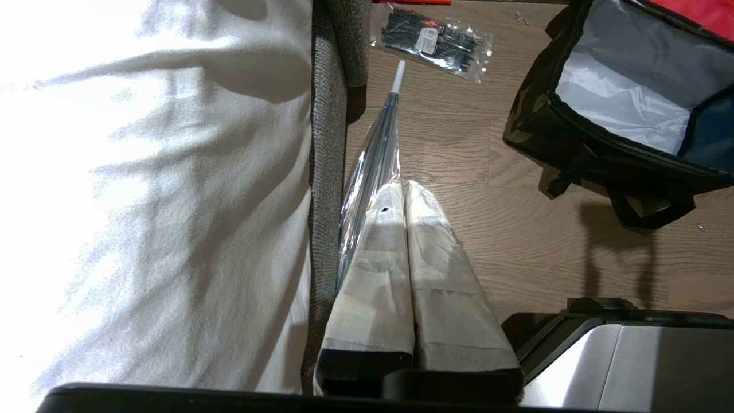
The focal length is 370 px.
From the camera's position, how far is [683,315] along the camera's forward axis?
17.37 inches

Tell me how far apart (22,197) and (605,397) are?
1.626 feet

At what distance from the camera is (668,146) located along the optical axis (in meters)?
0.67

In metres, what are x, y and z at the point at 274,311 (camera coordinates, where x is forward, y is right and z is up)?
(0.243, -0.057, -0.063)

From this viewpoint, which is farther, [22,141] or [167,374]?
[167,374]

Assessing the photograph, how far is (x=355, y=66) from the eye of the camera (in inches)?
20.43

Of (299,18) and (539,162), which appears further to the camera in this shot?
(539,162)

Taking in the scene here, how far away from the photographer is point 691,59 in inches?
22.56

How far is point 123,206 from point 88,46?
2.22 inches

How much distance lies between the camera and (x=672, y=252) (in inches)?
25.69

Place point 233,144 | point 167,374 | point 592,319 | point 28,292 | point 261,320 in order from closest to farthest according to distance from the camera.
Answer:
point 28,292
point 167,374
point 233,144
point 261,320
point 592,319

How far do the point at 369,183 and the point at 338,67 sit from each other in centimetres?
24.8

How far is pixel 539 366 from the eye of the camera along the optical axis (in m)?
0.41

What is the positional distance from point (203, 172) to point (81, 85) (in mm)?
52

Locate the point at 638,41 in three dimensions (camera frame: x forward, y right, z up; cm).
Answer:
(59.0, 44.8, 28.0)

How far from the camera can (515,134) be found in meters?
0.66

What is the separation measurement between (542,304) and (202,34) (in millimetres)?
678

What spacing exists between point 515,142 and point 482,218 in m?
0.15

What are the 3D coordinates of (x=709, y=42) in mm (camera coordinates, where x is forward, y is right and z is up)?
(535, 511, 252)

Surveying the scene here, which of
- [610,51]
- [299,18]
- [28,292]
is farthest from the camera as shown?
[610,51]

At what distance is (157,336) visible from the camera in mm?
140

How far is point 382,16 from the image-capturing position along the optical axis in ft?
2.37

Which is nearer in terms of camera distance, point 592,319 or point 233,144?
point 233,144
